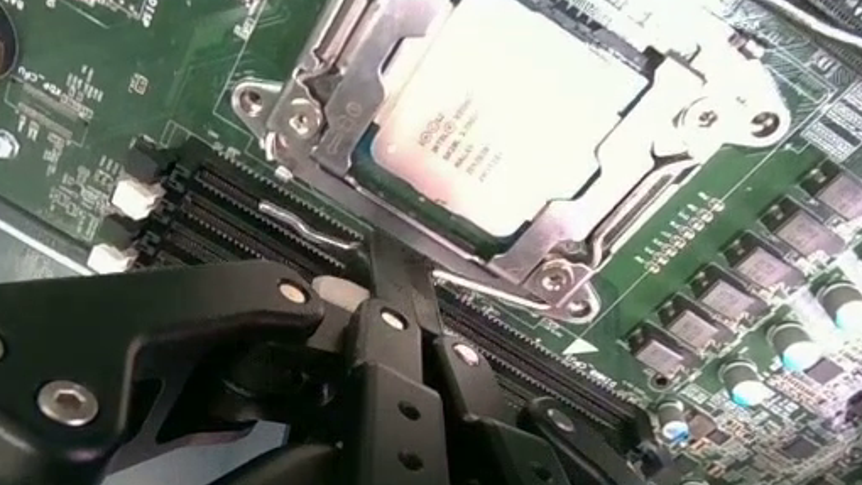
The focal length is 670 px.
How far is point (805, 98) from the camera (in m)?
0.13
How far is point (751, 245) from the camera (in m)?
0.15
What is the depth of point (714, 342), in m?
0.17
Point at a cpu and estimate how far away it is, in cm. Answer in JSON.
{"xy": [511, 114], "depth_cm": 13.9}
